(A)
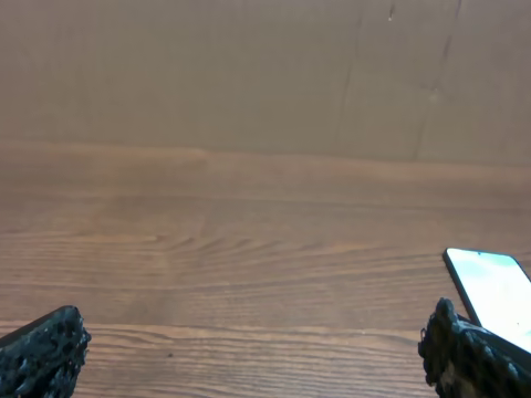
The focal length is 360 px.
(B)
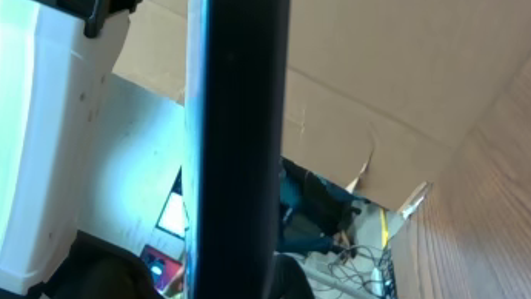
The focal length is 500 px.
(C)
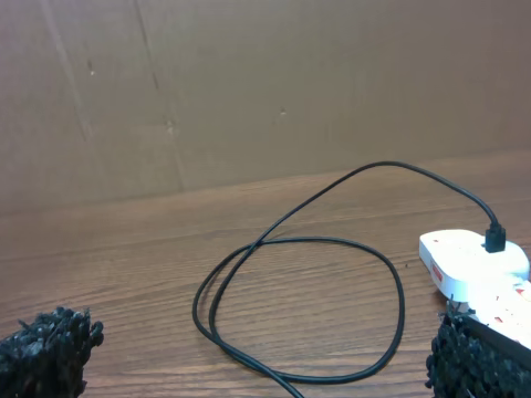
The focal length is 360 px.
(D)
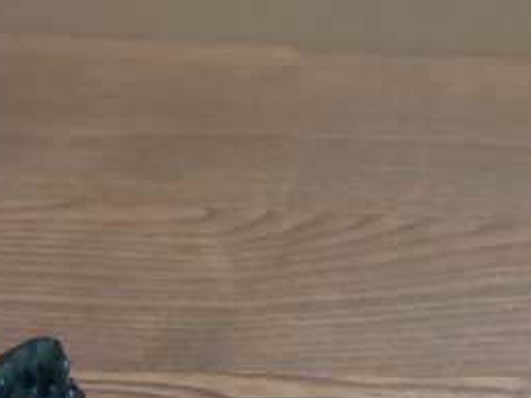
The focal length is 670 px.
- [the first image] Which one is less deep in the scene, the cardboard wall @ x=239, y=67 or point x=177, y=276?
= point x=177, y=276
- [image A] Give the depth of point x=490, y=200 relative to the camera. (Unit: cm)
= 53.0
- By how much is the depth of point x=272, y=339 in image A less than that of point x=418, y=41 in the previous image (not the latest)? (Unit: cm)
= 24.5
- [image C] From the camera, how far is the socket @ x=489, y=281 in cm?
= 28.0
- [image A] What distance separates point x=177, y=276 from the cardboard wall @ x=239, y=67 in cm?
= 35.5
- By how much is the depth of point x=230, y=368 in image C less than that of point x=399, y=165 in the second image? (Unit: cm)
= 56.0
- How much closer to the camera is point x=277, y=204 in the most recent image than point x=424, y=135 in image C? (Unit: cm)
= 18.6
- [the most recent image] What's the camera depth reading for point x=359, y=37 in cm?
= 60.4
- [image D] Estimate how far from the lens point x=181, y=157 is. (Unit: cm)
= 46.4
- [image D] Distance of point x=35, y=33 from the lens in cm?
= 64.9
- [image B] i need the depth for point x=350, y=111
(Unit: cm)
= 83.0
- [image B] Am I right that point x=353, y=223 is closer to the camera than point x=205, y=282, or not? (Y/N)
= N
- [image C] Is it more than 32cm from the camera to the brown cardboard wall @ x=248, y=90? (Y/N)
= Y
